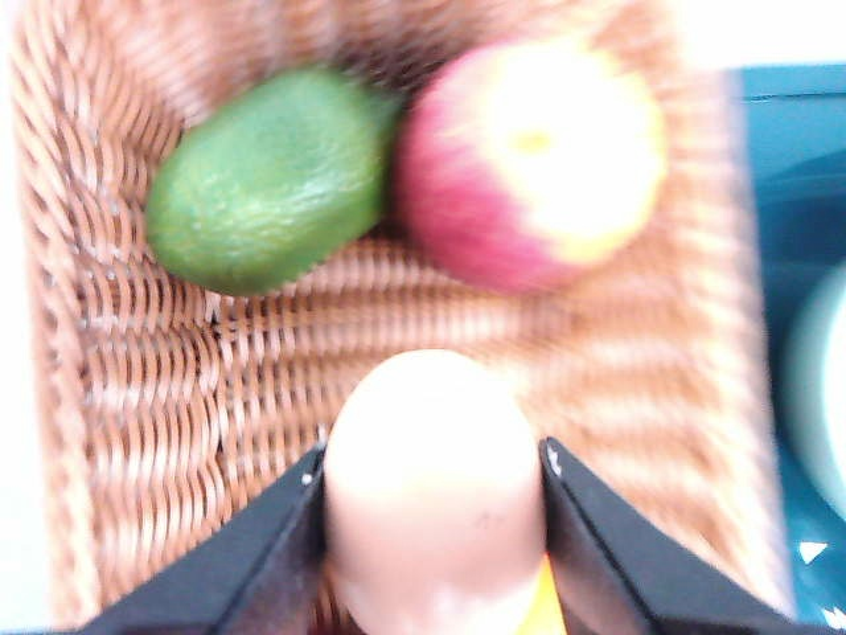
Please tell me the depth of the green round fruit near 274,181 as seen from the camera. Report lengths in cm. 17.4
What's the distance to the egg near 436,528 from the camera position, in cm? 9.9
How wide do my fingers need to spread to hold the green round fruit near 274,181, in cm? 5.4
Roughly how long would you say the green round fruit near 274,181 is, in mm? 95
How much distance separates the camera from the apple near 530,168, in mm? 167
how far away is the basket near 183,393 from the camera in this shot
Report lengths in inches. 8.0
